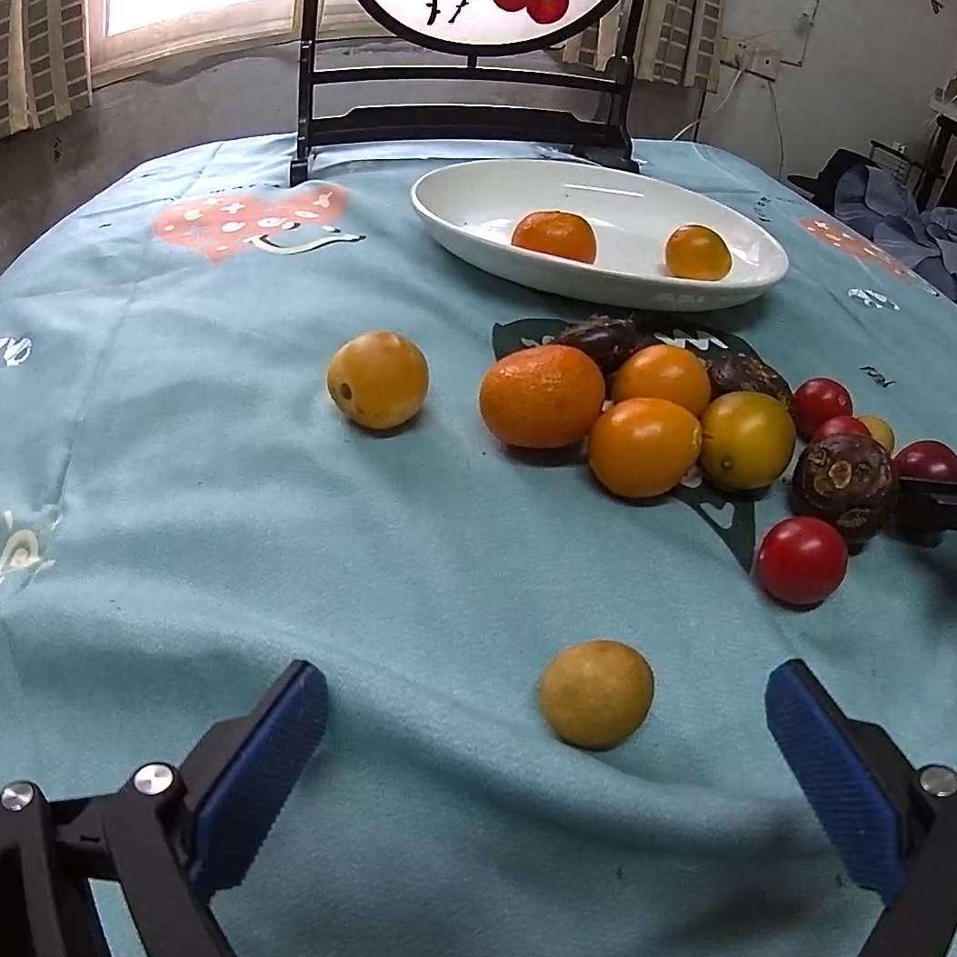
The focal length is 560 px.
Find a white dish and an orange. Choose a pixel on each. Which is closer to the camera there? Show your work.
White dish: at (472, 205), depth ≈ 36.5 cm
Orange: at (543, 398), depth ≈ 18.4 cm
Depths: 18.4 < 36.5
Closer to the camera: orange
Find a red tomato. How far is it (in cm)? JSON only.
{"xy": [800, 566], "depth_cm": 16.2}
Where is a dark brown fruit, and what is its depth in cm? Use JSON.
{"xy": [845, 481], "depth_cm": 18.5}
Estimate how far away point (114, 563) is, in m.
0.142
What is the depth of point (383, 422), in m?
0.194
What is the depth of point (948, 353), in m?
0.346
